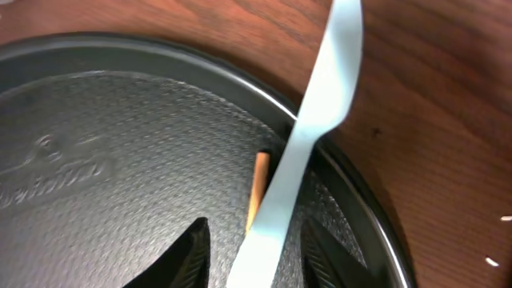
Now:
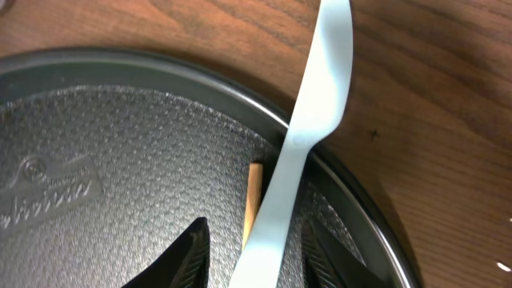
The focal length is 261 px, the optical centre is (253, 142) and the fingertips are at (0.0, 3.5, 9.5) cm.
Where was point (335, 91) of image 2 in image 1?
[342, 88]
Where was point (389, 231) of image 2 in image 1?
[387, 224]
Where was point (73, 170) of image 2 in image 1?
[87, 150]
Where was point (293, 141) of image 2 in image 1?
[300, 132]
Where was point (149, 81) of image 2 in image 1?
[163, 69]
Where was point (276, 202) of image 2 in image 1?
[281, 190]
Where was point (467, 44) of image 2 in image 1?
[470, 49]
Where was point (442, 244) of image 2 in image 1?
[435, 238]
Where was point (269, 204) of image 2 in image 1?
[275, 191]
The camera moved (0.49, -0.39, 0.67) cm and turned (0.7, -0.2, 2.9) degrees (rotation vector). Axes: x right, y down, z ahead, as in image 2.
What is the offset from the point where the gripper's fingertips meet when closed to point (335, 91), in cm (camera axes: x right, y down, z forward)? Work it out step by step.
Same point in image 1: (342, 88)
Lens distortion: small
Corrected for the turn = (342, 88) rotated by (-0.7, 0.2, -2.9) degrees = (340, 87)
Shift in x = 340 - 335 = 5 px, too small to triangulate
Depth ≈ 12.3 cm
Right of the camera = (x - centre x) * depth / focal length = (335 - 253) * 12.3 / 261 = 3.9 cm
Down from the camera = (y - centre y) * depth / focal length = (91 - 142) * 12.3 / 261 = -2.4 cm
Offset = (right, down, depth) - fingertips = (3.9, -2.4, 12.3) - (0.0, 3.5, 9.5) = (3.9, -5.9, 2.8) cm
Between the fingers? no
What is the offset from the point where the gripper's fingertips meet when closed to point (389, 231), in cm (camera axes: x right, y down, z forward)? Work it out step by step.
Same point in image 1: (387, 224)
Lens distortion: small, but the parallax is too slight for a reliable depth
Depth ≈ 13.0 cm
Right of the camera = (x - centre x) * depth / focal length = (389 - 253) * 13.0 / 261 = 6.8 cm
Down from the camera = (y - centre y) * depth / focal length = (231 - 142) * 13.0 / 261 = 4.4 cm
Offset = (right, down, depth) - fingertips = (6.8, 4.4, 13.0) - (0.0, 3.5, 9.5) = (6.8, 0.9, 3.5) cm
Between the fingers? no
